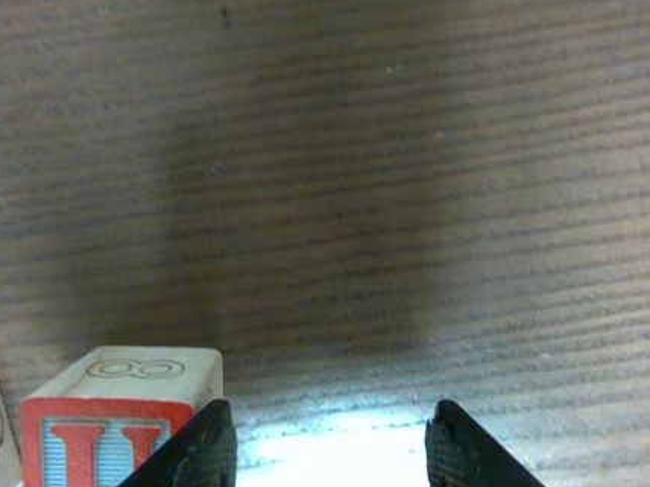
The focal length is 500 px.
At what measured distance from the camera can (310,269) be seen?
0.114 metres

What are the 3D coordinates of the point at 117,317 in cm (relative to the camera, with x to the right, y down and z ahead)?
(-4.8, 1.7, 11.3)

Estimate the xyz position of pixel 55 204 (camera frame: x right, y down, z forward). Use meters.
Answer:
(-0.060, -0.009, 0.110)

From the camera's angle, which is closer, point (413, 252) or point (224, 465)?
point (224, 465)

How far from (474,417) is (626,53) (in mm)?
91

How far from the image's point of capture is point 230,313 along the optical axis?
114 mm

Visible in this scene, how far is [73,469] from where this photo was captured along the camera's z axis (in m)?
0.085

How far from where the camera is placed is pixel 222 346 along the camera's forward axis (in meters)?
0.115

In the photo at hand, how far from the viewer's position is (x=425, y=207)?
0.371 ft

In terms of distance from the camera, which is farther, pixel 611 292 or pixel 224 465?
pixel 611 292

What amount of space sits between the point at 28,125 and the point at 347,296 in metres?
0.080

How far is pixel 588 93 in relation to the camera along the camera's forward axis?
0.367ft

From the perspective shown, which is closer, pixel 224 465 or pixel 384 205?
pixel 224 465

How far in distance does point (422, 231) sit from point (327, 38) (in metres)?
0.048

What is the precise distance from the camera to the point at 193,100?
0.359ft

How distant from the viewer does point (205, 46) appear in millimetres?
108

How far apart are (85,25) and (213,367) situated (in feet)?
0.259

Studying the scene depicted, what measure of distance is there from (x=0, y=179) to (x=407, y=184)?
0.299 ft

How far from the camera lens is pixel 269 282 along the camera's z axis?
0.372 feet

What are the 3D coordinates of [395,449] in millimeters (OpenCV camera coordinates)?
(17, 50, 118)

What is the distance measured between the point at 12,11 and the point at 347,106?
0.075 m
